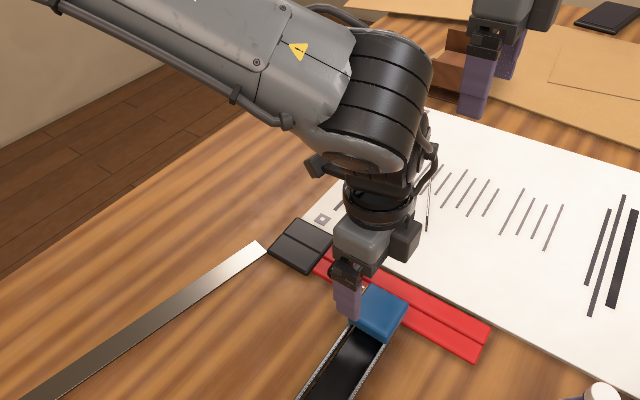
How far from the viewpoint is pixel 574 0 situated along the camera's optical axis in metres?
2.32

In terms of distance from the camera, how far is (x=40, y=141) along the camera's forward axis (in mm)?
2239

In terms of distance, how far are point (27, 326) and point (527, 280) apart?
73.4 centimetres

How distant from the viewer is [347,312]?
1.527 ft

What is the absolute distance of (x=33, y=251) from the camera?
1678mm

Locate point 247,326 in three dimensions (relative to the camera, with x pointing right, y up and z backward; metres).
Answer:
(-0.103, -0.179, -0.573)

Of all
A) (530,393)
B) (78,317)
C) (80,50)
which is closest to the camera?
(530,393)

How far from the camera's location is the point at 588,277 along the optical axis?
590 millimetres

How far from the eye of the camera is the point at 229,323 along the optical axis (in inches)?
22.75

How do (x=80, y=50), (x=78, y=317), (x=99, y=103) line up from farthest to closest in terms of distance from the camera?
(x=99, y=103) > (x=80, y=50) > (x=78, y=317)

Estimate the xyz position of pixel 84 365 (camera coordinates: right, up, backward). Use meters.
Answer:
(-0.314, -0.221, -0.541)

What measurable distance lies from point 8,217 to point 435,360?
2.03 metres

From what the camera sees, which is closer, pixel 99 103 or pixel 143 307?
pixel 143 307

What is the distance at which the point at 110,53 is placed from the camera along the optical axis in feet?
8.17

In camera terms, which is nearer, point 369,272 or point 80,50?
point 369,272

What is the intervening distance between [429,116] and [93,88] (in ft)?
7.65

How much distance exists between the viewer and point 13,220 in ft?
5.95

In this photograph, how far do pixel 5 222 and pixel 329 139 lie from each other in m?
2.10

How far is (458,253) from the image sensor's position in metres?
0.63

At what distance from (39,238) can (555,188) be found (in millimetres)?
1912

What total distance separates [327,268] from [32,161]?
84.38 inches

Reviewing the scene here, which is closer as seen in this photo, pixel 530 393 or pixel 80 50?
pixel 530 393

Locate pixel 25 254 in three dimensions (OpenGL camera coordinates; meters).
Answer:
(-1.213, -0.224, -1.668)
